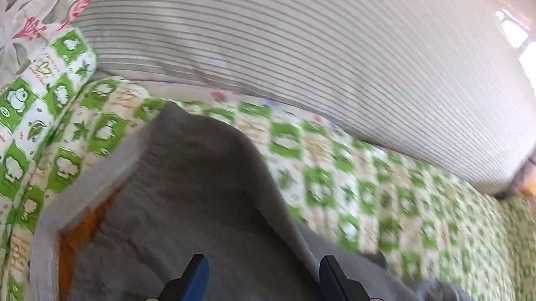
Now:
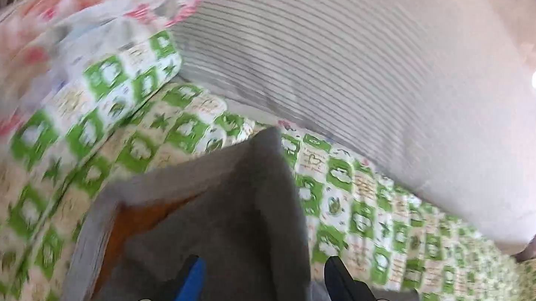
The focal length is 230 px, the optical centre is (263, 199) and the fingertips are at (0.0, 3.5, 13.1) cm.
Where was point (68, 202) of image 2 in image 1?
[16, 244]
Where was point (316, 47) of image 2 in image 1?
[238, 5]
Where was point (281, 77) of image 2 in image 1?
[206, 46]
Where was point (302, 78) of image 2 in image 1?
[229, 42]
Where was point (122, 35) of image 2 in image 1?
[14, 60]
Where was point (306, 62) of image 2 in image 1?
[230, 23]
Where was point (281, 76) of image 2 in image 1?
[205, 44]
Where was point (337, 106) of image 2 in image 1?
[275, 64]
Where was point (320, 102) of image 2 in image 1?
[255, 63]
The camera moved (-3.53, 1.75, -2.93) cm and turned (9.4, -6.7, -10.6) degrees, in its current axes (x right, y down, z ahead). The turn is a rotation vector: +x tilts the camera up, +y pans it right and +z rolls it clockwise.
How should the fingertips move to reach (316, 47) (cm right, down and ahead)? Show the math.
In image 1: (238, 5)
Lens distortion: too large to triangulate
Depth by eye: about 24.5 cm
Right of the camera: about 6.8 cm
Down from the camera: about -19.7 cm
From the fingertips = (right, down, depth) - fingertips = (6.8, -19.7, 24.5) - (0.0, 3.5, 13.1) = (6.8, -23.2, 11.4) cm
Would closing now pinch that exact spot? no
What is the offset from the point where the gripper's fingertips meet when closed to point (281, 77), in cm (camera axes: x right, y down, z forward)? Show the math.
In image 1: (206, 46)
Lens distortion: too large to triangulate
Depth by eye: about 29.4 cm
Right of the camera: about 2.5 cm
Down from the camera: about -17.3 cm
From the fingertips = (right, down, depth) - fingertips = (2.5, -17.3, 29.4) - (0.0, 3.5, 13.1) = (2.5, -20.8, 16.3) cm
Would closing now pinch that exact spot? no
